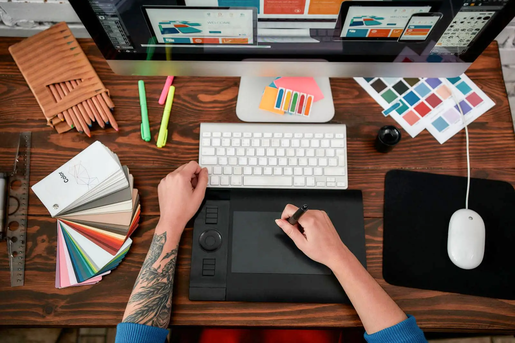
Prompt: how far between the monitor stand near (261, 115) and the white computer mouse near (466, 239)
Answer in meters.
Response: 0.446 m

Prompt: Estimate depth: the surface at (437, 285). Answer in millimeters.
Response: 759 mm

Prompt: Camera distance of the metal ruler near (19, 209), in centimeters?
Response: 80.0 cm

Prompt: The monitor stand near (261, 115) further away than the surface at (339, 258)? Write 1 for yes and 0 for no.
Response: 1

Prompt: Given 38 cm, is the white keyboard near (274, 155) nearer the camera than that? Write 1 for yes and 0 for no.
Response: 0

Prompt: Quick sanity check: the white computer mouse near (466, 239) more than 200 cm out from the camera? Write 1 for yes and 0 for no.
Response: 0

